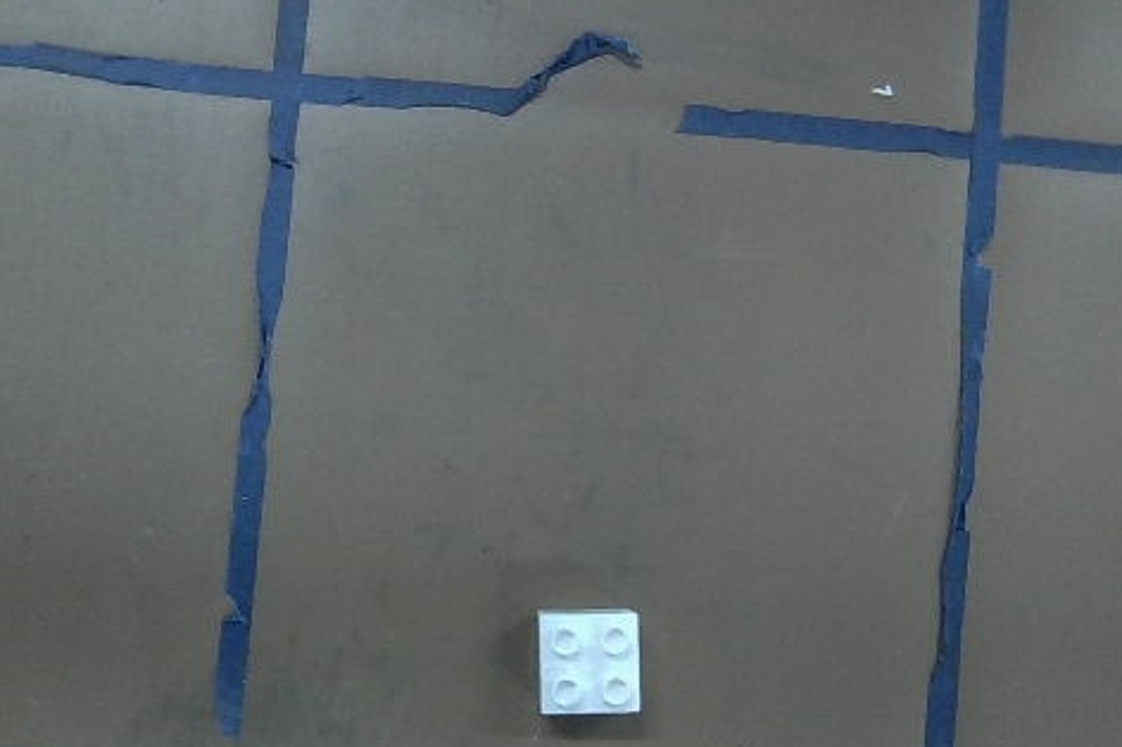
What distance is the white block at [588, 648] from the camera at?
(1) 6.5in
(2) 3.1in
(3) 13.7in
(3) 13.7in
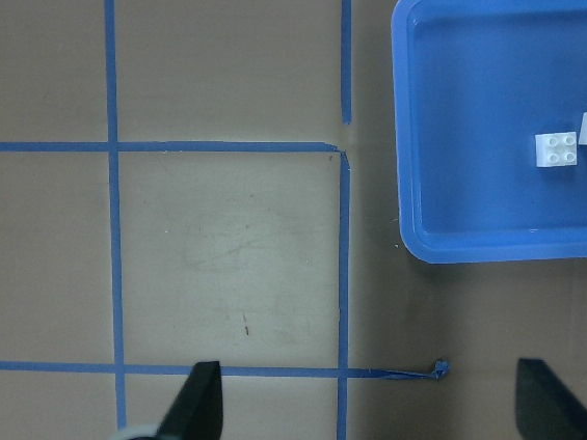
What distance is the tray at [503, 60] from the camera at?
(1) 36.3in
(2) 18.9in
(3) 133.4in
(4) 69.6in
(2) 18.9in
